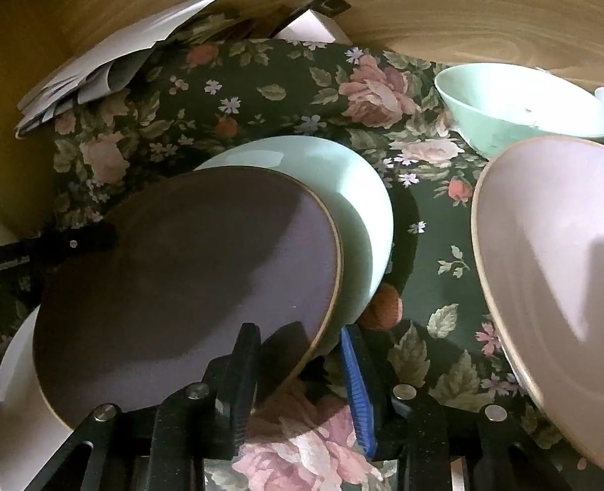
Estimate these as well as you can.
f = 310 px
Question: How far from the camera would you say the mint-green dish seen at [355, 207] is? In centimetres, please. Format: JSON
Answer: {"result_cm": 17.9}

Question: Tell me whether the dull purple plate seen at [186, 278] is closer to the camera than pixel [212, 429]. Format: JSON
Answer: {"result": false}

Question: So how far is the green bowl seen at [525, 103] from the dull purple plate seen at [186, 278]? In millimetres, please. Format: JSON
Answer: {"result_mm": 302}

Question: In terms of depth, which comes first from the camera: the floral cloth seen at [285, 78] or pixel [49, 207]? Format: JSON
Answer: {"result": "floral cloth seen at [285, 78]"}

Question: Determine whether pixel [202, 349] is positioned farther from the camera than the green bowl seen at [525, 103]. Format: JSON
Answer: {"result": false}

